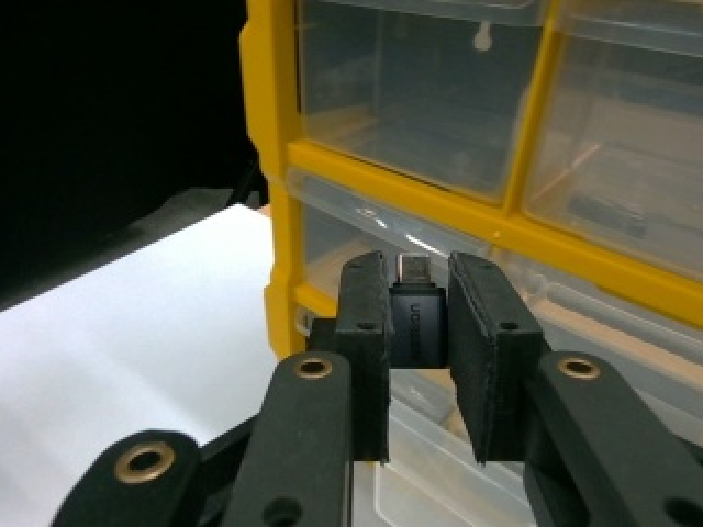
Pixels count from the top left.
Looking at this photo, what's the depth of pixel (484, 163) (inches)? It's 7.5 in away.
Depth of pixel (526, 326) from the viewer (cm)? 7.6 cm from the camera.
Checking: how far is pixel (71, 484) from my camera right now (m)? Maybe 0.319 m.
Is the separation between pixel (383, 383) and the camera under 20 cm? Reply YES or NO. YES.
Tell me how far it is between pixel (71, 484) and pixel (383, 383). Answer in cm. Best guess: 33.1 cm.
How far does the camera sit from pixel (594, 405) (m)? It's about 0.061 m away.
